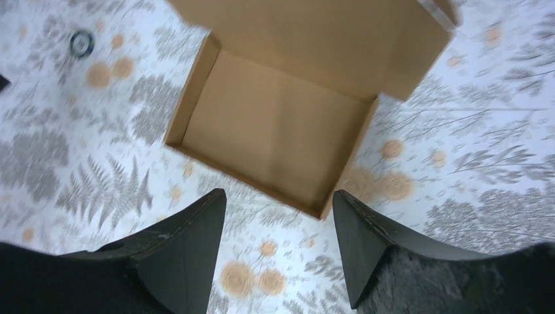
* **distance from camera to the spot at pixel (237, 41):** 11.9 in.
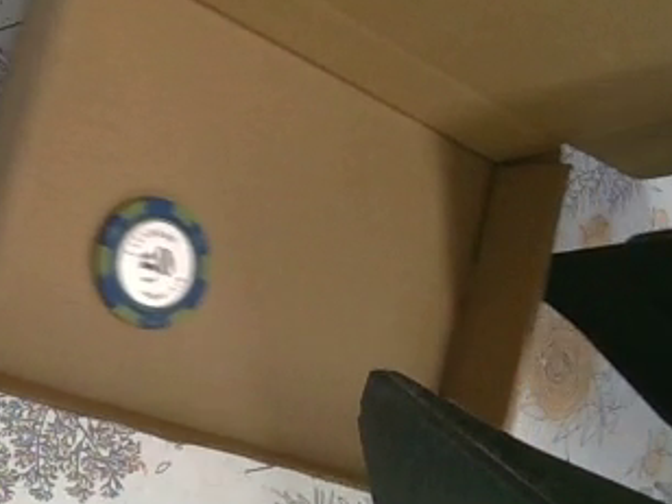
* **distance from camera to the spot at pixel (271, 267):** 12.1 in.
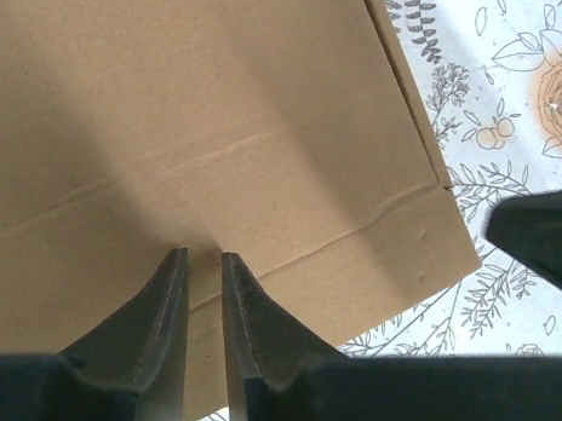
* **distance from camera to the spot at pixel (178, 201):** 6.0 in.
